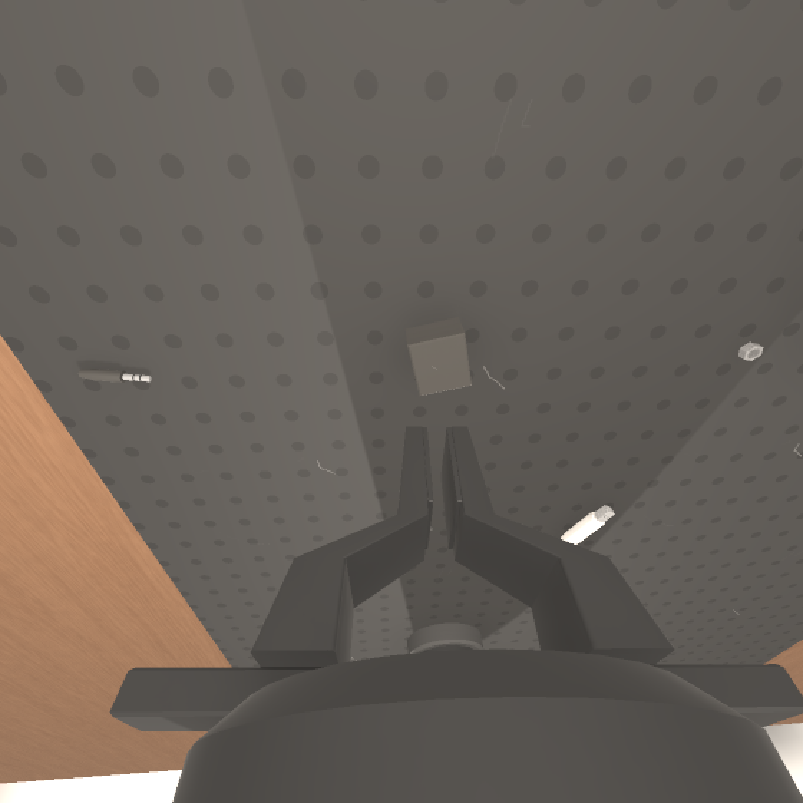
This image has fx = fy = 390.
the plug @ (x=111, y=376) approach depth from the gripper tips (inches): 4.1
the block @ (x=439, y=356) ahead of fingertips along the tool axis (inches): 4.0
TCP lateral offset to the nut @ (x=750, y=352) (inches; positive means right): +8.1
L/R offset from the fingertips to the plug @ (x=111, y=376) (inches; use signs: + is right): -6.6
required lateral move for the plug @ (x=588, y=525): right
